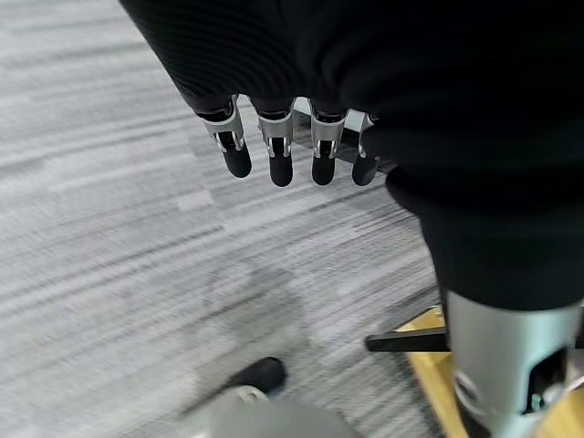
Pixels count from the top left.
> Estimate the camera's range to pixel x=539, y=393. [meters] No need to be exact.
0.09 m
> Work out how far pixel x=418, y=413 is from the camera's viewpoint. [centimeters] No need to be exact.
47 cm
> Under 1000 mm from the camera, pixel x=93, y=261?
yes
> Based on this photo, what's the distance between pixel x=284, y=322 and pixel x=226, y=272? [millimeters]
133 mm
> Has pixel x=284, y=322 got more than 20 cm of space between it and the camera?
yes
